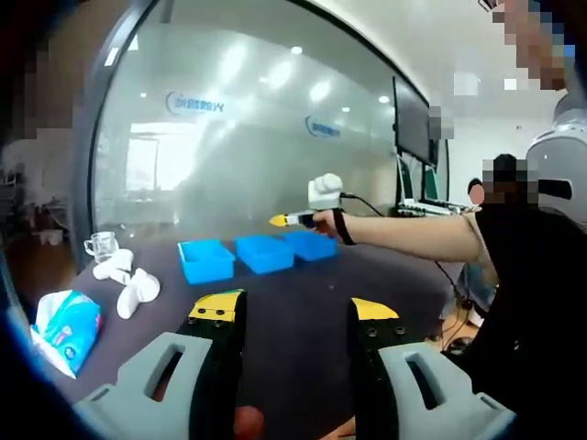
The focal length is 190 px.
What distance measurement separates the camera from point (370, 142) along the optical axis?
1135mm

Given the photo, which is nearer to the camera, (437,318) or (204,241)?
(437,318)

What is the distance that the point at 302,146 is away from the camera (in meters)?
0.869

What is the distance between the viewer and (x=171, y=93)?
0.518 meters

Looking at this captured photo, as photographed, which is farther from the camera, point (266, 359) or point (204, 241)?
point (204, 241)

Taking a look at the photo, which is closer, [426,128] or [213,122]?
[213,122]

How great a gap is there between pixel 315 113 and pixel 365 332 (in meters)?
0.995

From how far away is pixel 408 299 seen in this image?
13.36 inches

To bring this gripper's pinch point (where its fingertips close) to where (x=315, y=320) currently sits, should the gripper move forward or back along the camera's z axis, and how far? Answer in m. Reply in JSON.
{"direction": "forward", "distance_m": 0.175}

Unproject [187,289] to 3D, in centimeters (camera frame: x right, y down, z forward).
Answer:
(-24.8, 16.5, 36.0)

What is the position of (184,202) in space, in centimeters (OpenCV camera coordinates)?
(-41.6, -4.8, 62.3)

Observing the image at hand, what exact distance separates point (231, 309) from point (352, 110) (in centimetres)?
121.3

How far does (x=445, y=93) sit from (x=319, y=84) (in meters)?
1.853

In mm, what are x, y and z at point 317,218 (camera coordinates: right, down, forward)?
(42, 8, 435)

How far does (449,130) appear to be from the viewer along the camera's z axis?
186.5 centimetres

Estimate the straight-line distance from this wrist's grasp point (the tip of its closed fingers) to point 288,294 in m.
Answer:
0.297

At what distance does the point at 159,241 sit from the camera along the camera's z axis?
577 millimetres

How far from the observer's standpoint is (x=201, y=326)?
69 millimetres

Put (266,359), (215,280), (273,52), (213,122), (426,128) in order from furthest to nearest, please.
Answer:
(426,128), (273,52), (213,122), (215,280), (266,359)

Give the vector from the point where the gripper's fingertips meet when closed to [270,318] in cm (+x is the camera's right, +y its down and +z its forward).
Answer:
(-4.7, 12.8, 17.7)

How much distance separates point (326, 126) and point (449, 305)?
3.059 feet

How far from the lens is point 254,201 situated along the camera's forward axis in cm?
77.7

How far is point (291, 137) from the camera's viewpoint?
2.730 ft

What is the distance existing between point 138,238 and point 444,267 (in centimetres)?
105.9

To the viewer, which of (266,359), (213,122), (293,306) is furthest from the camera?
(213,122)

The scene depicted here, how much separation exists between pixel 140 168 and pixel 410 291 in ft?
2.961

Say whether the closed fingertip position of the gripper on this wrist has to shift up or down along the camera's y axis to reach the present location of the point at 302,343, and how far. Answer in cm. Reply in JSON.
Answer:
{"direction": "down", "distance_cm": 13.5}
